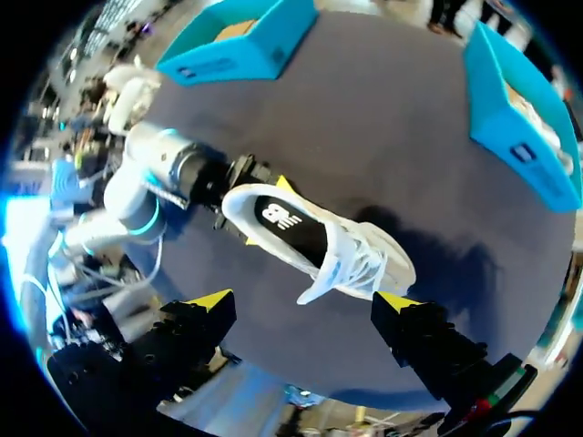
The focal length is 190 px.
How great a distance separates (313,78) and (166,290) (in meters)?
0.657

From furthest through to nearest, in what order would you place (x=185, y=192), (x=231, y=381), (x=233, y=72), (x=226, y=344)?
(x=231, y=381), (x=226, y=344), (x=233, y=72), (x=185, y=192)

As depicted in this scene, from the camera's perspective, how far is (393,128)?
27.5cm

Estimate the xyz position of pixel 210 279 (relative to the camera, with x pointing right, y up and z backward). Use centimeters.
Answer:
(-20.7, -12.5, -37.7)

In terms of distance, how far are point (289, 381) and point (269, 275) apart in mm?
279

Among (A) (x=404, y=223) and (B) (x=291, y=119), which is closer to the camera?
(A) (x=404, y=223)

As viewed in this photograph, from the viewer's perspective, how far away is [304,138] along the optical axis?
31.4cm

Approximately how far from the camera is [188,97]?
0.394 metres

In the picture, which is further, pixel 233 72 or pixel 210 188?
pixel 233 72

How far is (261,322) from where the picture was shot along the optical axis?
0.349 meters

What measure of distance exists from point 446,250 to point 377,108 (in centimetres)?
27.6

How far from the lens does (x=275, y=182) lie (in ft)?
0.903

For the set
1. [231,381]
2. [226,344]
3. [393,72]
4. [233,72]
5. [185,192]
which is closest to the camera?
[185,192]

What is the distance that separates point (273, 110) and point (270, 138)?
64 millimetres

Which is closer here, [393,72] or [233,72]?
[393,72]

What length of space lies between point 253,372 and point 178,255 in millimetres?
561

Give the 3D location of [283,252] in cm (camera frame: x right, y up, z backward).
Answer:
(-2.6, -3.7, -24.4)

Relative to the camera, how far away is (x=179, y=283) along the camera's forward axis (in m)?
0.408

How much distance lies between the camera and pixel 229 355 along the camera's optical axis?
2.942 feet

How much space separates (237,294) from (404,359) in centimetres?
36.0

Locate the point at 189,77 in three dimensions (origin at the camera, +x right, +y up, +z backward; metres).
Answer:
(-0.320, 0.410, -0.346)

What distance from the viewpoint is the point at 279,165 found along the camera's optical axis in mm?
328

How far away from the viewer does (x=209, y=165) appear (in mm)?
219
